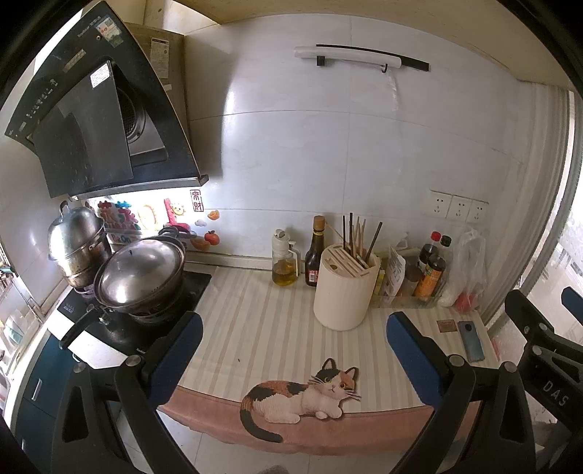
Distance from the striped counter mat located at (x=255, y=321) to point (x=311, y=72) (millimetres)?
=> 667 millimetres.
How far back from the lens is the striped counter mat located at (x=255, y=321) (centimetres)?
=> 59.2 centimetres.
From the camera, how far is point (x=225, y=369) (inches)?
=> 18.3 inches.
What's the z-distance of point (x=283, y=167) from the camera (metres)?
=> 0.569 metres.
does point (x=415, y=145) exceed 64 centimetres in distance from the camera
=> No.
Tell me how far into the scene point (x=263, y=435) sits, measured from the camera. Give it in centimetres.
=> 33.3 centimetres.
